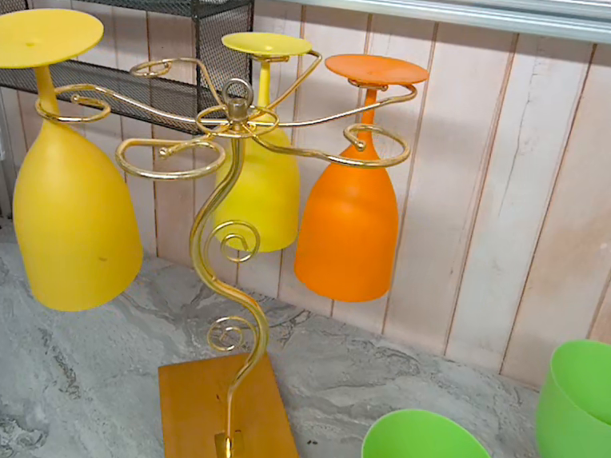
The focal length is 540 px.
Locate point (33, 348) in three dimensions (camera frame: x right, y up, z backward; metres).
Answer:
(-0.320, -0.128, -0.617)

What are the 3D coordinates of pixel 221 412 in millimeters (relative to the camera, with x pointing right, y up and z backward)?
(-87, -168, -542)

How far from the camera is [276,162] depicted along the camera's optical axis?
0.46 m

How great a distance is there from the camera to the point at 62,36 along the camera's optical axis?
286mm

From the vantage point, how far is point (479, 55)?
0.54 meters

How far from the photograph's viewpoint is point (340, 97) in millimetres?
602

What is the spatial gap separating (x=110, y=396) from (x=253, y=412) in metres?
0.16

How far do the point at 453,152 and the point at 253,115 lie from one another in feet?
0.95

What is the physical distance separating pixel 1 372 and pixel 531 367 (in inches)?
23.68

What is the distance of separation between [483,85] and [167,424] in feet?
1.46

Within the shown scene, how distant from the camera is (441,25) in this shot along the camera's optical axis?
0.54m

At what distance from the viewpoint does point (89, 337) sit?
64.0cm

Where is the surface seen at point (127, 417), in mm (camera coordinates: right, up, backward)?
(-185, -179, -553)

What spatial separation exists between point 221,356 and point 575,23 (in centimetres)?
47.9

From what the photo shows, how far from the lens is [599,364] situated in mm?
440

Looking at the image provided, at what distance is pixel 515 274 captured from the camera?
0.61 m

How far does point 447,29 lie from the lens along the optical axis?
1.766ft
